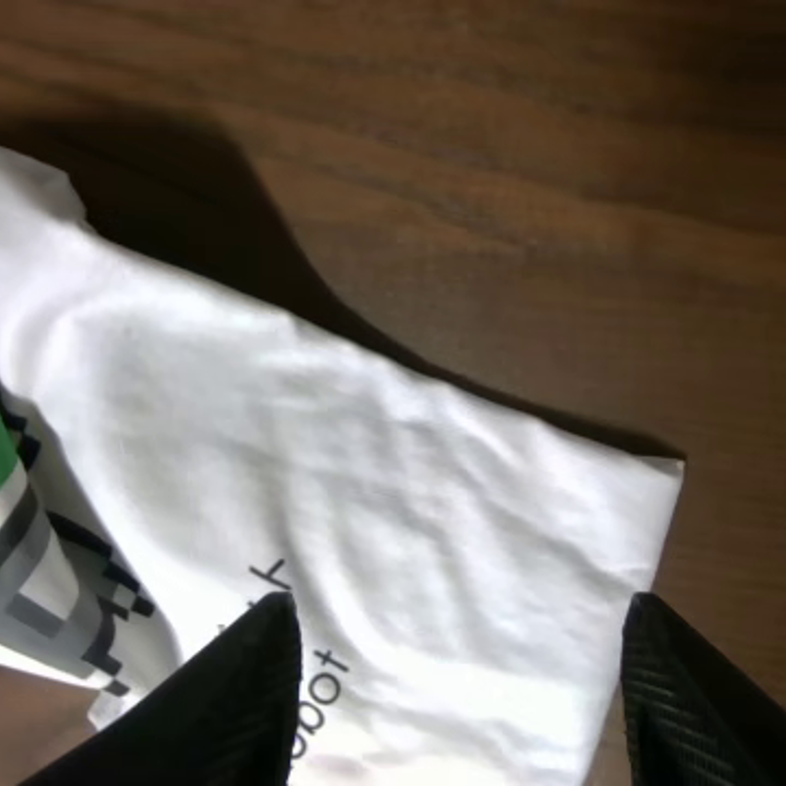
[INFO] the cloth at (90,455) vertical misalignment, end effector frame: down: 4.5 cm
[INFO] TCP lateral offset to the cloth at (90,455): left: 12.3 cm
